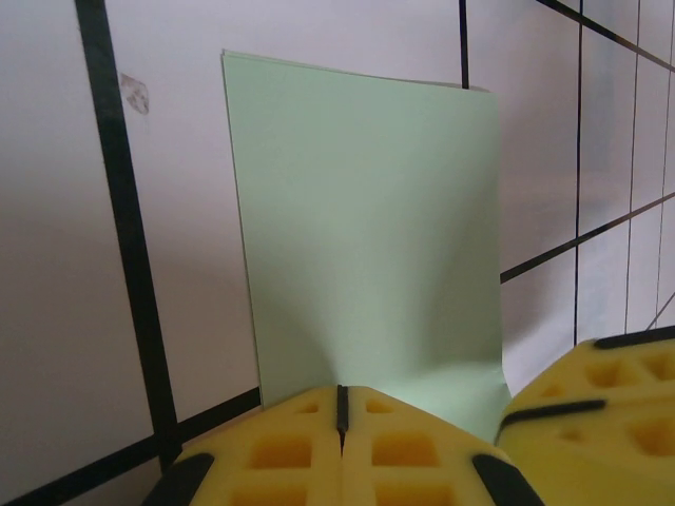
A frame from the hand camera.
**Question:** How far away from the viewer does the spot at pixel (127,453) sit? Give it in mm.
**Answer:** 65

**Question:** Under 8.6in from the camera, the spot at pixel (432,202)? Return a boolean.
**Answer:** True

